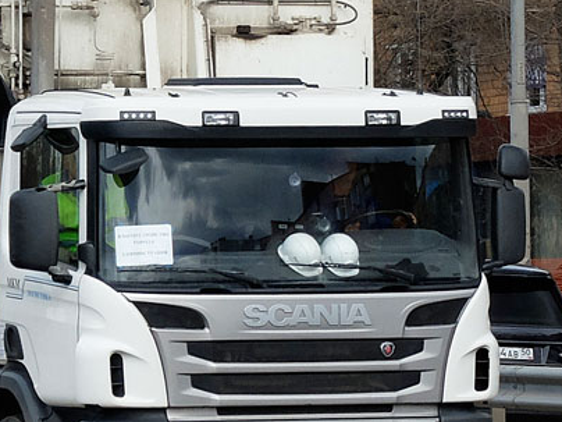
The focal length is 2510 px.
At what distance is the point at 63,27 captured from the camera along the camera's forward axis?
485 inches

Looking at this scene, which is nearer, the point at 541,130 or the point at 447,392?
the point at 447,392

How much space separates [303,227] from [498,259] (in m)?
1.14

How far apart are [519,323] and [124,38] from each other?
32.6 feet

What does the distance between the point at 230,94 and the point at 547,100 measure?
3692cm

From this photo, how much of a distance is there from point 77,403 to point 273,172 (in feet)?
4.54

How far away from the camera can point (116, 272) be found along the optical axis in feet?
36.4

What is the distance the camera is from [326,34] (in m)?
12.8

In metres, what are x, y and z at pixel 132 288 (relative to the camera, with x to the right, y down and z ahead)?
(-0.65, 0.34, 11.05)

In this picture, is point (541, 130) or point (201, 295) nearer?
point (201, 295)

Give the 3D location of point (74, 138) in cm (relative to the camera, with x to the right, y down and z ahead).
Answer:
(-94, -33, 1135)

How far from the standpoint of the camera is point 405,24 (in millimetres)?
40151

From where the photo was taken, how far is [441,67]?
41.0m

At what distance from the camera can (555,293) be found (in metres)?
22.3

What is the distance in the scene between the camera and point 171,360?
1105 cm

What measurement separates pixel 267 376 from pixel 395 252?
85cm

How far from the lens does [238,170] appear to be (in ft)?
37.1

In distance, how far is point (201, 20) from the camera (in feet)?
41.5

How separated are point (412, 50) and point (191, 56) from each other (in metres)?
27.9

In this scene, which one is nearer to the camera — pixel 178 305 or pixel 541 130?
pixel 178 305

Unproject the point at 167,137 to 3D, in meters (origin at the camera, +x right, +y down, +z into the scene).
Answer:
(-0.51, -0.33, 11.25)
